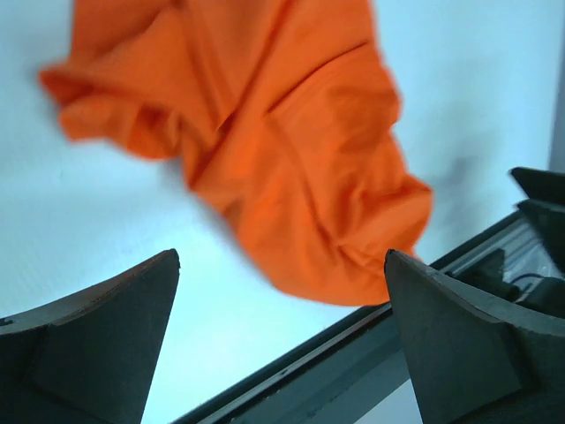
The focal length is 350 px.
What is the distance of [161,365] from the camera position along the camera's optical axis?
0.291 meters

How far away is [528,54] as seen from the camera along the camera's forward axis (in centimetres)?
49.4

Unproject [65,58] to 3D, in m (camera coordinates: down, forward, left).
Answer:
(-0.096, 0.208, 0.133)

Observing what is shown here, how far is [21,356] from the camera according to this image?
6.1 centimetres

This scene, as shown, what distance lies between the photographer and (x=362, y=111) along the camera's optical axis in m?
0.320

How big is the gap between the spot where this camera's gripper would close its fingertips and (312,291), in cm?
17.9

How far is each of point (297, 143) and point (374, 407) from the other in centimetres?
40.5

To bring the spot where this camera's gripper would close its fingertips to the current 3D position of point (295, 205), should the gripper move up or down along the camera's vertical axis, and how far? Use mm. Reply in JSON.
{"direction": "up", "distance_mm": 27}

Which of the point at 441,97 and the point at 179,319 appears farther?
the point at 441,97

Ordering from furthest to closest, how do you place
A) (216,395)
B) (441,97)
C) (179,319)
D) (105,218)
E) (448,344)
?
1. (441,97)
2. (216,395)
3. (179,319)
4. (105,218)
5. (448,344)

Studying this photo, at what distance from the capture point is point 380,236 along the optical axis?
0.340 meters

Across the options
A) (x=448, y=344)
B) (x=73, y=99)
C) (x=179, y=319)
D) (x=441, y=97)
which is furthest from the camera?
(x=441, y=97)

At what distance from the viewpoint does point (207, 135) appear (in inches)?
8.85

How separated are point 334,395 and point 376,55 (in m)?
0.385

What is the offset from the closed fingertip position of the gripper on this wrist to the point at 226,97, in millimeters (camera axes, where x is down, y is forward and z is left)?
(-94, 73, 36)

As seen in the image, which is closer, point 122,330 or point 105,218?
point 122,330

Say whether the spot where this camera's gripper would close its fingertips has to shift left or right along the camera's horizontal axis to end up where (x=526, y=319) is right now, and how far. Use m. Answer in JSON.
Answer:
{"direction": "right", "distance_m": 0.054}

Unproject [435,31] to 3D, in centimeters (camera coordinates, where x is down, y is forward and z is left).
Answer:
(-20.6, 37.9, -16.7)

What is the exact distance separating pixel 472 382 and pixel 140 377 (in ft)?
0.314

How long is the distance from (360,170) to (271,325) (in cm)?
17.6

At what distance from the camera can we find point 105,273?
250 mm

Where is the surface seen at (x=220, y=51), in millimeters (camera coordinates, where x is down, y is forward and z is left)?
(-106, 220, 41)

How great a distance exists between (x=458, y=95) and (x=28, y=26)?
433 millimetres

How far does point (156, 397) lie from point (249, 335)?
0.311 ft

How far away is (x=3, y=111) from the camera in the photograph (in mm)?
198

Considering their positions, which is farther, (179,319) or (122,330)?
(179,319)

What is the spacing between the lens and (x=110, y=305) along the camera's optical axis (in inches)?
3.59
